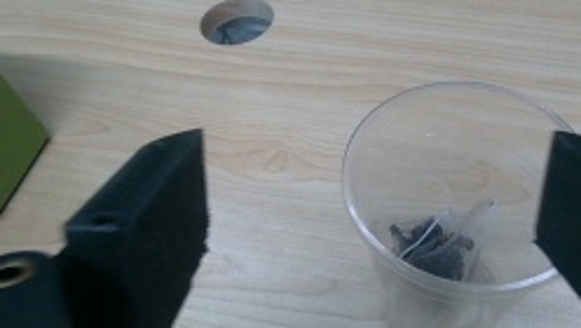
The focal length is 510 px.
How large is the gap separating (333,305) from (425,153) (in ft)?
0.269

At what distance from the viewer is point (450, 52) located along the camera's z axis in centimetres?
29.5

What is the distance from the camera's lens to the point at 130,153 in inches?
11.26

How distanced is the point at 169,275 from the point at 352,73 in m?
0.232

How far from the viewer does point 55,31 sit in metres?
0.363

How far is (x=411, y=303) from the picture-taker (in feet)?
0.522

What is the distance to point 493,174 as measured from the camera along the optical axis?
17.7 cm

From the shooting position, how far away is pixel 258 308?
0.224 meters

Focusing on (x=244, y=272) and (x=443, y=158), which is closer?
(x=443, y=158)

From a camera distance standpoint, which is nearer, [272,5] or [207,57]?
[207,57]

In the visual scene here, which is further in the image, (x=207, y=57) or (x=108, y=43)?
(x=108, y=43)

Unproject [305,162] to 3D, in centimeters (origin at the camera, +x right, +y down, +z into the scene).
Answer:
(0.8, -0.1, 26.5)

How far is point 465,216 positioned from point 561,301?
2.33 inches

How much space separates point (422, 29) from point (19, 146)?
0.240m

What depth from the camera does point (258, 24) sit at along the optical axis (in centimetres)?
35.7

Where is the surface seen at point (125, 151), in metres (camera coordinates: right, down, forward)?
(-0.091, -0.007, 0.288)

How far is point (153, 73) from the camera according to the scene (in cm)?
32.2
